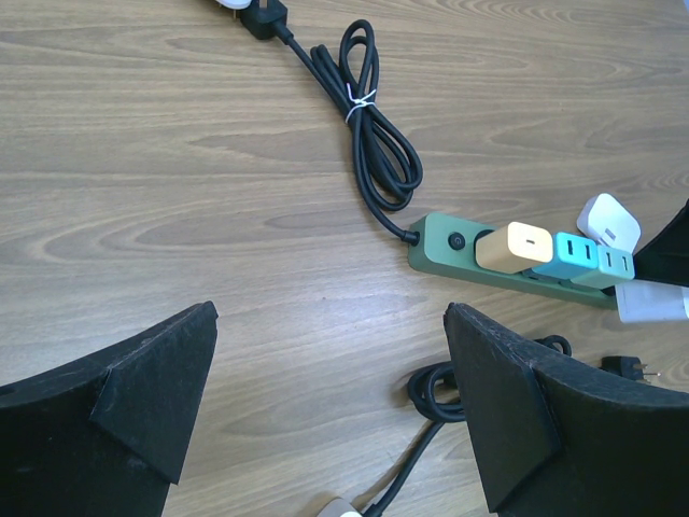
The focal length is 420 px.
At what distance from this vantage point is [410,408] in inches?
13.33

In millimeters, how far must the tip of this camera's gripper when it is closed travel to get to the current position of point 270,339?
179

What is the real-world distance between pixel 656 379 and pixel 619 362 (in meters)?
0.076

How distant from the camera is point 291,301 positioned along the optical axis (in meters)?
0.329

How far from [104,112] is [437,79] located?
312mm

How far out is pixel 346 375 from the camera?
0.328 meters

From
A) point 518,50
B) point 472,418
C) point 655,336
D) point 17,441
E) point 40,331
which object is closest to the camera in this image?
point 17,441

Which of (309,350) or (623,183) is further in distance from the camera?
(623,183)

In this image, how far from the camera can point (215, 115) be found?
0.346m

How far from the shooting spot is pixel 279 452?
299 millimetres

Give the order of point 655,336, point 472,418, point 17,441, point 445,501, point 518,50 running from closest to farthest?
point 17,441 → point 472,418 → point 445,501 → point 655,336 → point 518,50

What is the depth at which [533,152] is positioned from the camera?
0.454m

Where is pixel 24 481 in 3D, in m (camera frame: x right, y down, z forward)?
(-0.049, 0.033, 0.063)

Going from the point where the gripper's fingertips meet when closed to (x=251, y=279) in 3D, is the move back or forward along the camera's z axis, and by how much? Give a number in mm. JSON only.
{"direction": "forward", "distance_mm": 173}

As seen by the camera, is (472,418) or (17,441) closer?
(17,441)

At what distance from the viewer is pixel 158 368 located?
10.5cm

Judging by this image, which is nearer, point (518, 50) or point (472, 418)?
point (472, 418)

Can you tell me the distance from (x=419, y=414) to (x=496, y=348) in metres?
0.260

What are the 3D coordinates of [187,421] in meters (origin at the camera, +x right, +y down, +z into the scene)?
(-0.047, 0.047, 0.124)

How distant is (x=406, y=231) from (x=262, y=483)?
0.726ft

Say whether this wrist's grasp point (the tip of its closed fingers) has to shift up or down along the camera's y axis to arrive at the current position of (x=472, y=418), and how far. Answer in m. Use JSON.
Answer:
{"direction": "down", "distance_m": 0.029}

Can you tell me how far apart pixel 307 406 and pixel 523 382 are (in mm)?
249

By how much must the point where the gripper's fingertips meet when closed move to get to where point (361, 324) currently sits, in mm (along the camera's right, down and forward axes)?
(17, 33, 193)

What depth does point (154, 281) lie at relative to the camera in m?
0.300

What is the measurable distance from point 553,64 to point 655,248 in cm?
28.1

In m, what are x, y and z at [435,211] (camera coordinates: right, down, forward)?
(0.082, -0.049, 0.394)

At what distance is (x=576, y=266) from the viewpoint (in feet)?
1.086
